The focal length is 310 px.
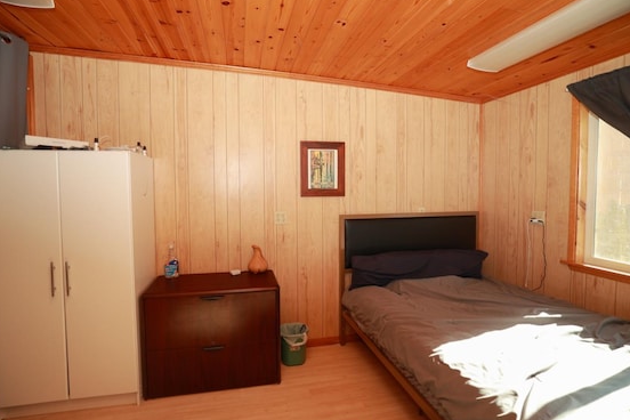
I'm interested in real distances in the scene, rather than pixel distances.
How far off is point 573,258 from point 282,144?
2438 millimetres

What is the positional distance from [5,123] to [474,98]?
12.6ft

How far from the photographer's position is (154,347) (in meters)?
2.06

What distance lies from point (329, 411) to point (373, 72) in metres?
2.52

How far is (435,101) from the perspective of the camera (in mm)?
3017

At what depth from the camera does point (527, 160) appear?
274 centimetres

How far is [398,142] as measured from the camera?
9.66 ft

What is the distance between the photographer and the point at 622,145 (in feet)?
7.06

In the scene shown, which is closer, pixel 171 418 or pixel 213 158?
pixel 171 418

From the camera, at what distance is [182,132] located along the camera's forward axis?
240 cm

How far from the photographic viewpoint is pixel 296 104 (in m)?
2.63

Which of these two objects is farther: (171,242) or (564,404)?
(171,242)

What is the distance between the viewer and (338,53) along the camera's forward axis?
218cm

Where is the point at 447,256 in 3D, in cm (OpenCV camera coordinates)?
(118, 41, 281)

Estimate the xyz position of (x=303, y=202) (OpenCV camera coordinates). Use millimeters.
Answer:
(-112, -71, 2720)

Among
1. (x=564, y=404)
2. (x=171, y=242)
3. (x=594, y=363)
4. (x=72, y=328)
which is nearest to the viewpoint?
(x=564, y=404)

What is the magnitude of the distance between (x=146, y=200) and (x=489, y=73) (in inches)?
112

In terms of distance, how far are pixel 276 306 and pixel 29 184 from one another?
68.4 inches

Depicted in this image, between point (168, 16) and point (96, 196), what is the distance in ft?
3.85

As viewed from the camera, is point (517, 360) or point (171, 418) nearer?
point (517, 360)

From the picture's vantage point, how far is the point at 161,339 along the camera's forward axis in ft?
6.76

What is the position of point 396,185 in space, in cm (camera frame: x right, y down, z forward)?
(78, -24, 296)

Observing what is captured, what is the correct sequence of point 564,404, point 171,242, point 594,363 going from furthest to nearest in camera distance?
point 171,242 → point 594,363 → point 564,404
